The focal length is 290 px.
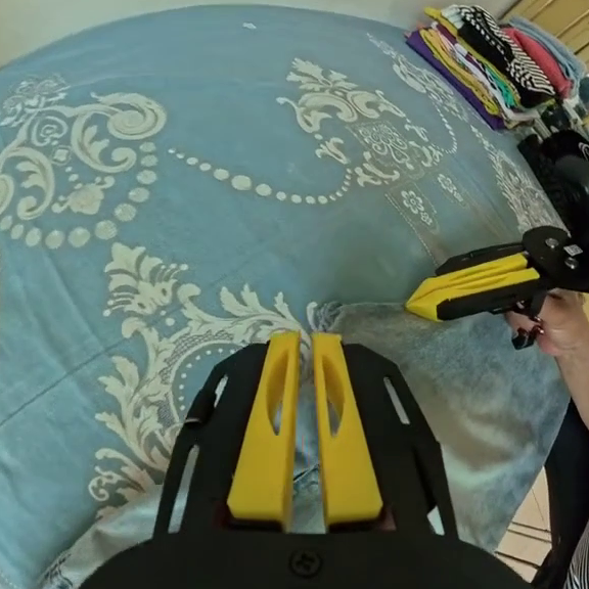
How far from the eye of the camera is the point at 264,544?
4.2 centimetres

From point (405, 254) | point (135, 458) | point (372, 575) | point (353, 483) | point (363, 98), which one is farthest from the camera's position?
point (363, 98)

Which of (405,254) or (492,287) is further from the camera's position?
(405,254)

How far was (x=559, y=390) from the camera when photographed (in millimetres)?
339

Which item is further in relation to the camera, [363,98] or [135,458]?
[363,98]

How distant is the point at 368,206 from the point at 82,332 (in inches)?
12.96

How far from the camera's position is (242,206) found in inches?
11.19

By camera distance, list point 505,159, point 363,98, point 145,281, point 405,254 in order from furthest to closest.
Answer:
point 505,159 > point 363,98 > point 405,254 > point 145,281

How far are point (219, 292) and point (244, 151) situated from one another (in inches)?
6.83

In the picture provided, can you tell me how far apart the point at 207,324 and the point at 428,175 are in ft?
1.34

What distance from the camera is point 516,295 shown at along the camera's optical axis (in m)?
0.18

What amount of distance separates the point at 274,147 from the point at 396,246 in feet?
0.61

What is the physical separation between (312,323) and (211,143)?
23.0 cm

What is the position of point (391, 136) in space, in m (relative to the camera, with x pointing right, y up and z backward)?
(0.152, 0.264, -0.426)

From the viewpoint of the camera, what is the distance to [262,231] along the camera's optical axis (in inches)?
11.08

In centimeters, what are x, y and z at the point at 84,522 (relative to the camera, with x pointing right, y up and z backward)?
(-17.2, -16.8, -14.2)

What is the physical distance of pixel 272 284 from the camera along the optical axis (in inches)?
10.45

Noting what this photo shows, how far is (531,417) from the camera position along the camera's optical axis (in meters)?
0.30

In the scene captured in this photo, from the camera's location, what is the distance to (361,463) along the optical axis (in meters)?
0.07

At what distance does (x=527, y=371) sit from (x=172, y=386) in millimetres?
453

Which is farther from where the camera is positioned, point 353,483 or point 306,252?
point 306,252

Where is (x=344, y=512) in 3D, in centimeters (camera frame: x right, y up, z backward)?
(1.1, -5.0, -5.3)

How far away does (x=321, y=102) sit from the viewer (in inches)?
15.43
